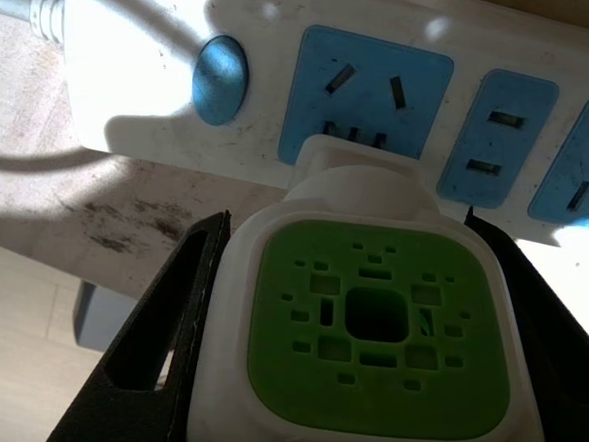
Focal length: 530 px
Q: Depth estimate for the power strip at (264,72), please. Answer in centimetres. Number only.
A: 12.5
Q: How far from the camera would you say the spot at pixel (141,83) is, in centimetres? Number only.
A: 12.9
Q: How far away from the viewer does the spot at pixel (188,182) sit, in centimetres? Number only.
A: 16.9
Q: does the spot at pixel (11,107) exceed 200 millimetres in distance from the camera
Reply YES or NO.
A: NO
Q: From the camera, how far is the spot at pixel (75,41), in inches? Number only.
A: 4.9
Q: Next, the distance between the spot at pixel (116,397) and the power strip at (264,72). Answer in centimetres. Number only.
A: 7.9
